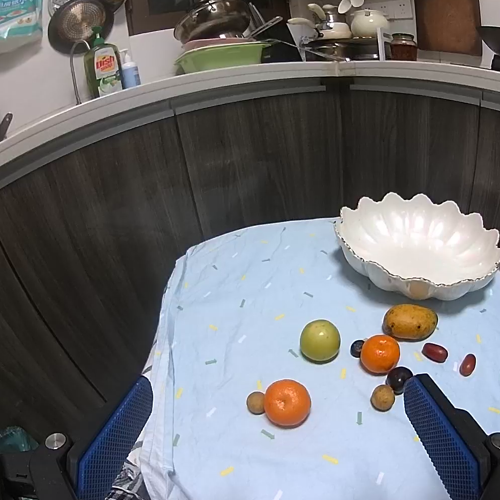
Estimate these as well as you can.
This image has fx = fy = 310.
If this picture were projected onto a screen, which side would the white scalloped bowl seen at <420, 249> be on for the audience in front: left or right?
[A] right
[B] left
A
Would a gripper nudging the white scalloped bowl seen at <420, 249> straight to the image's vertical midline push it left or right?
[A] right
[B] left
B
